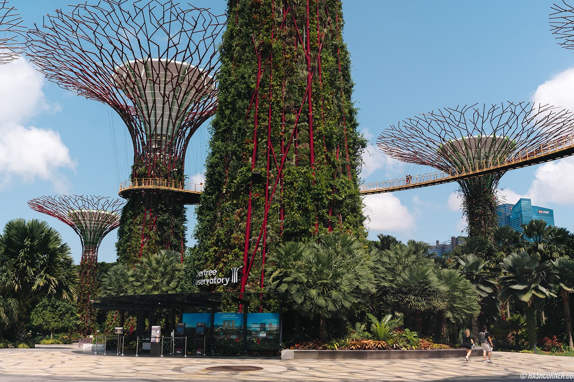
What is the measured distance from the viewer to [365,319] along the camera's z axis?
30.4 meters

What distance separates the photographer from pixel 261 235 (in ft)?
107

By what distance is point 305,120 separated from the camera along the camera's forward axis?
35.4 m

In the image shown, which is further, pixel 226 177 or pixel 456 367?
pixel 226 177

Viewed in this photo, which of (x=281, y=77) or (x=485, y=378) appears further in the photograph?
(x=281, y=77)

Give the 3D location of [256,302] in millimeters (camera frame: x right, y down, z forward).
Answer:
(-1814, 6535, 30115)

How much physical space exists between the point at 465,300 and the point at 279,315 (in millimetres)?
12413

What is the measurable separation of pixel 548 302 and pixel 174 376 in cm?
3401

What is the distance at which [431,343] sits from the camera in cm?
2758

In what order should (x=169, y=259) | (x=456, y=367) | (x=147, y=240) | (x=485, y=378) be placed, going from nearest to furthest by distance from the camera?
(x=485, y=378) < (x=456, y=367) < (x=169, y=259) < (x=147, y=240)

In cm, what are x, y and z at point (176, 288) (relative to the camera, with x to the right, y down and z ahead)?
(-881, 780, 4097)

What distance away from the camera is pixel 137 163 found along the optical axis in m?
59.8

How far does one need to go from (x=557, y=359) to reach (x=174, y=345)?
67.3 feet

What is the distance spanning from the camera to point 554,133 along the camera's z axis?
2158 inches

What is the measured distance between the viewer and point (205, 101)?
58.4 m

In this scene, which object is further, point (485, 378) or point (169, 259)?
point (169, 259)

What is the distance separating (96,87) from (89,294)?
97.7ft

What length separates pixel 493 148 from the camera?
59.4m

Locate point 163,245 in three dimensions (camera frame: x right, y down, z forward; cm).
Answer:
(-1409, 616, 5854)

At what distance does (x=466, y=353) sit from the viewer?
26380mm

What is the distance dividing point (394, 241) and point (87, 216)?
4491 cm

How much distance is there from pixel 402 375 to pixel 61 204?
203 ft

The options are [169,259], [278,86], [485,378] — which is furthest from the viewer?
[169,259]
